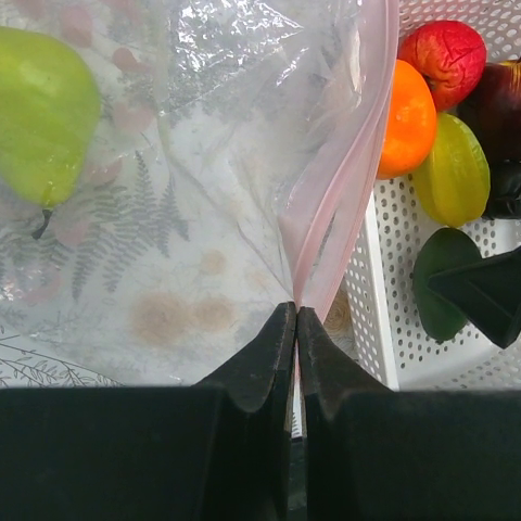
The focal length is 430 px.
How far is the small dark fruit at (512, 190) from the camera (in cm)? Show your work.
Actual size ≈ 5.1 cm
Opposite edges: (512, 162), (512, 219)
Apparent size = 219 - 162 = 57 px
Depth = focal length · actual size / apparent size = 430 · 5.1 / 57 = 38.5 cm
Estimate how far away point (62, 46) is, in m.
0.24
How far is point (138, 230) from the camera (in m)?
0.30
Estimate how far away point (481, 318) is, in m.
0.31
